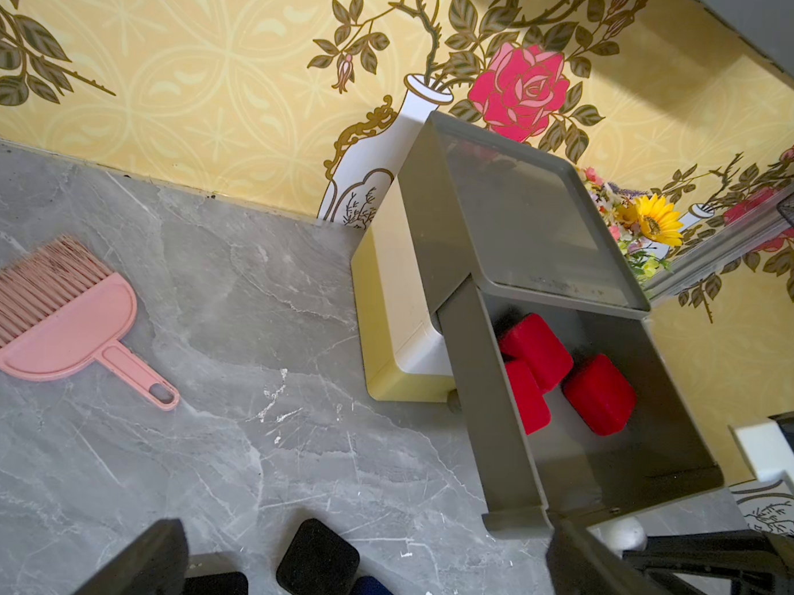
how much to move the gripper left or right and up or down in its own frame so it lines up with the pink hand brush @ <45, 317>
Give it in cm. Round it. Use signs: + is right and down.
(-28, 6)

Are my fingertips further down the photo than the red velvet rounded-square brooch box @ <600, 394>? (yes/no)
Yes

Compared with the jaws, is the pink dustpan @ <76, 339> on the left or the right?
left

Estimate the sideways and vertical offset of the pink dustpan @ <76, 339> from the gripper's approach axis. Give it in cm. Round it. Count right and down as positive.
(-25, 8)

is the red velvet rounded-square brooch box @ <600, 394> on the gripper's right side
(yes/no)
Yes

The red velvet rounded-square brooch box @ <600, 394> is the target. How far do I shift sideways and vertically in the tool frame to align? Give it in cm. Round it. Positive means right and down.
(21, 11)

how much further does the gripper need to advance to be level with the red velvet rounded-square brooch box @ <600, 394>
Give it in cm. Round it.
21

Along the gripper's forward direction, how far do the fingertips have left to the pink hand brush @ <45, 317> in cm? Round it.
25

